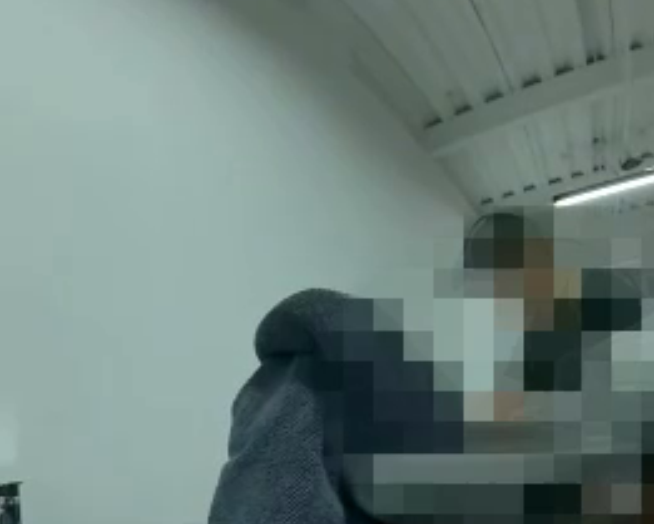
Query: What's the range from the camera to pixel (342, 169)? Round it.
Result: The distance from the camera to pixel (342, 169) is 154 centimetres.
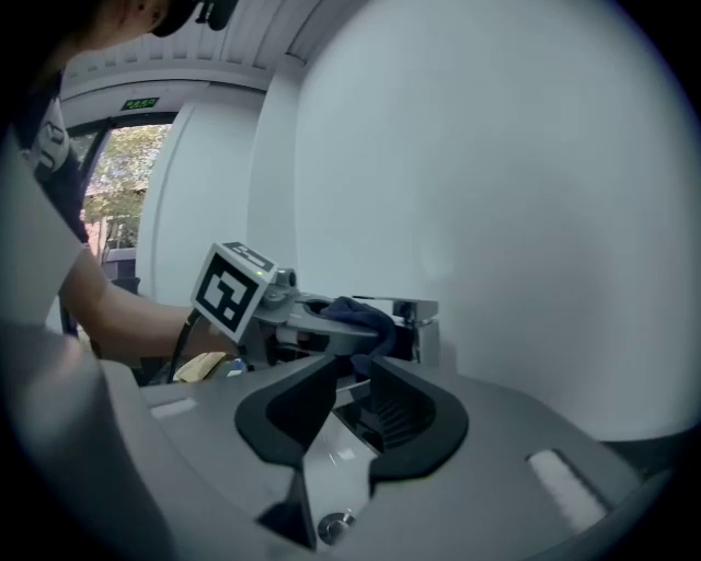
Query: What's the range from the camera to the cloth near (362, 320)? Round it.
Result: The distance from the camera to the cloth near (362, 320) is 17 centimetres.
